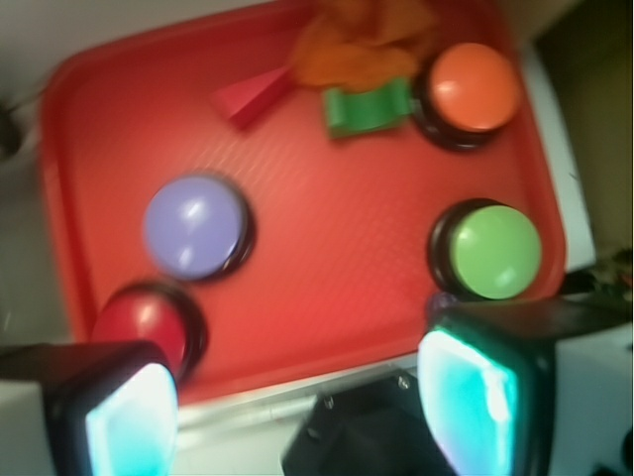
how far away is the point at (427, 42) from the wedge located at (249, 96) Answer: 6.3 inches
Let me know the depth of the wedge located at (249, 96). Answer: 9.6 inches
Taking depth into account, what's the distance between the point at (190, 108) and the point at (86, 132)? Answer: 3.6 inches
